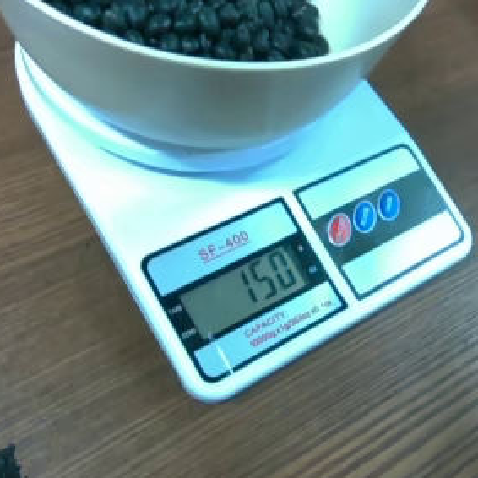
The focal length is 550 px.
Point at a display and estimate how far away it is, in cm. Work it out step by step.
Location: (257, 284)
Edge pixels: (191, 317), (298, 264)
Apparent size = sqrt((298 - 191)**2 + (317 - 264)**2) = 119 px
True size ~ 5.0 cm
Distance = focal length * true size / apparent size = 550 * 5.0 / 119 = 23.1 cm
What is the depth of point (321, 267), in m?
0.23
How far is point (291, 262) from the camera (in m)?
0.23
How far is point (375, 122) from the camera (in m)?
0.26
